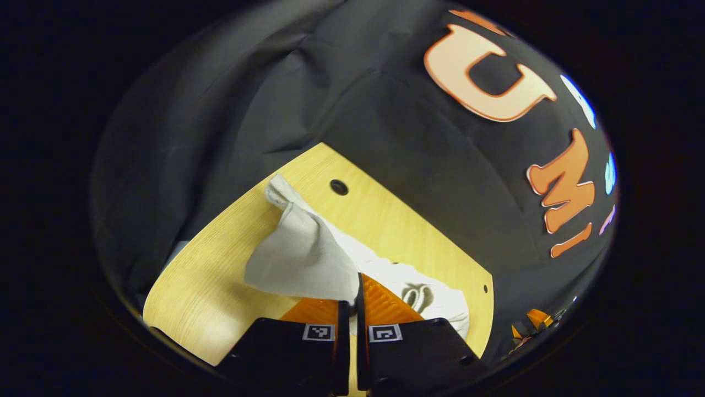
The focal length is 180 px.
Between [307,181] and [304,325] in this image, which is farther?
[307,181]

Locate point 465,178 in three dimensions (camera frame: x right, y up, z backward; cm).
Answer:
(33.7, 7.9, -44.2)

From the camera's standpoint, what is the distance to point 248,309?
186mm

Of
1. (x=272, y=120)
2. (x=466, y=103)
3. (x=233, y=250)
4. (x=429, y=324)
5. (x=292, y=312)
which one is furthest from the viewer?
(x=272, y=120)

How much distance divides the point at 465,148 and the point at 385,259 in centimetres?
39.1

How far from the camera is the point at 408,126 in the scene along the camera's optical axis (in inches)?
16.63

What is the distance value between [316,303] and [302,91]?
48.7cm

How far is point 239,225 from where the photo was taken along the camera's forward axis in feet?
0.892

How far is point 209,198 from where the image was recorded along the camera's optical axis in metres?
0.530

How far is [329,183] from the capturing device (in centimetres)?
48.4

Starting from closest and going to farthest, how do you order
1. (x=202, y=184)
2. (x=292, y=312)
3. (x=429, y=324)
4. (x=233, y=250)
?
(x=429, y=324), (x=292, y=312), (x=233, y=250), (x=202, y=184)

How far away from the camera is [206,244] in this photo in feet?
0.696

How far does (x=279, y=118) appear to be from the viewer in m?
0.397

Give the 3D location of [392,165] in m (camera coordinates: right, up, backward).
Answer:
(0.130, 0.132, -0.538)

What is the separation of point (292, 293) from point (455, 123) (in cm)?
49.5

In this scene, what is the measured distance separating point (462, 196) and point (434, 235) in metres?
0.209

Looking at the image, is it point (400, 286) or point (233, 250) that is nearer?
point (233, 250)

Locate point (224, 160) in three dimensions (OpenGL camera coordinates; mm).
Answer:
(-407, 153, -442)

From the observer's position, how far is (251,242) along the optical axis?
0.873ft

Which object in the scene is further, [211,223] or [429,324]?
[211,223]

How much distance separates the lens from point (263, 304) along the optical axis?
0.680 ft

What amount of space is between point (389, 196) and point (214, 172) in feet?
2.054

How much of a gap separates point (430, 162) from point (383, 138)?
16.2cm
